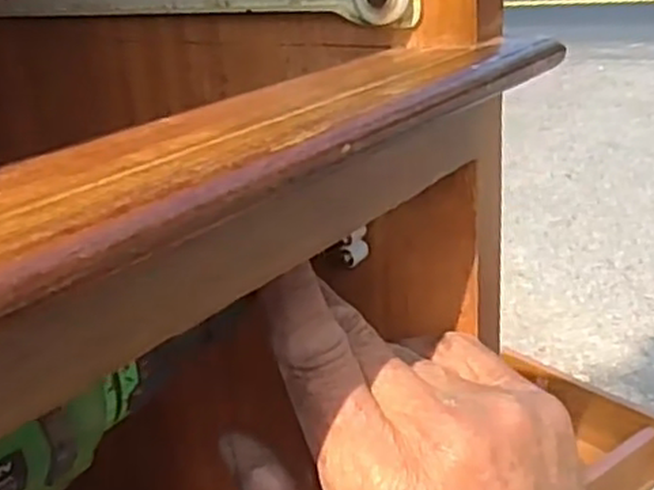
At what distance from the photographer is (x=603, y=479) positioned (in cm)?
101.8

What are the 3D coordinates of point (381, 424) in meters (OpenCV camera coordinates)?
(0.015, 0.048, 0.207)

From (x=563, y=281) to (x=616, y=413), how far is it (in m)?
1.314

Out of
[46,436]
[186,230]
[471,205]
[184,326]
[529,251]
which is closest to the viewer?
[186,230]

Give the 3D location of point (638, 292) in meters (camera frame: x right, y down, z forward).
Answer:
(0.919, 0.138, 2.286)

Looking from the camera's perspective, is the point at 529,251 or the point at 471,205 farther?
the point at 529,251

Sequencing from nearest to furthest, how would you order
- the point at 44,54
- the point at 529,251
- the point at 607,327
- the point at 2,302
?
the point at 2,302 < the point at 44,54 < the point at 607,327 < the point at 529,251

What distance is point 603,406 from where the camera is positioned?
114.3 centimetres

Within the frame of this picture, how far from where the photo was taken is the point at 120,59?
12.73 inches

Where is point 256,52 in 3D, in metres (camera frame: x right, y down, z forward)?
(-0.026, -0.070, 0.275)

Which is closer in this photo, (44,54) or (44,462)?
(44,462)

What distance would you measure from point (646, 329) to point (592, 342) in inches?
6.74

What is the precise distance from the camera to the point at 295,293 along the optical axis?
0.716 ft

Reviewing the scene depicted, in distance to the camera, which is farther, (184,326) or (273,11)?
(273,11)

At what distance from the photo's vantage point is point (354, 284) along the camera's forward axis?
0.278m

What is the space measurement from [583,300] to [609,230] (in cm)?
62.3

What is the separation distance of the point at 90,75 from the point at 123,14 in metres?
0.043

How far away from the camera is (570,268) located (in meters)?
2.475

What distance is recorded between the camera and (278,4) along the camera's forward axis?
0.260 metres

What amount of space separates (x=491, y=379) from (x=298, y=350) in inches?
2.73

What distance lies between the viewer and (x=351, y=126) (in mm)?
155

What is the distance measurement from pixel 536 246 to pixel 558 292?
37.7 centimetres

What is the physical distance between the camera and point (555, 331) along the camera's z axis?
6.921 ft
